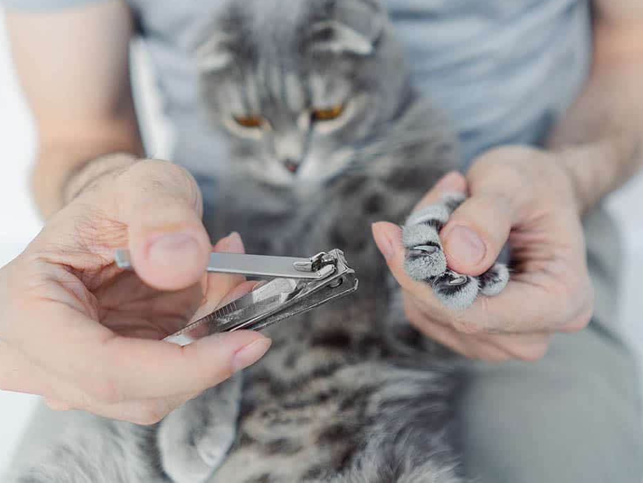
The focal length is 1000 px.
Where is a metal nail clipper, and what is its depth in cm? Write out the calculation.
Pixel: (269, 295)
Opposite edges: (119, 266), (355, 273)
Size in the image = sqrt((355 - 119)^2 + (273 - 266)^2) = 236 px
True size ≈ 7.6 cm
Depth = focal length * true size / size in the image = 1000 * 7.6 / 236 = 32.2 cm
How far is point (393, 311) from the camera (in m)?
0.427
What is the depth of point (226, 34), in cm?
43.0
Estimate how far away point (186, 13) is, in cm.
45.8
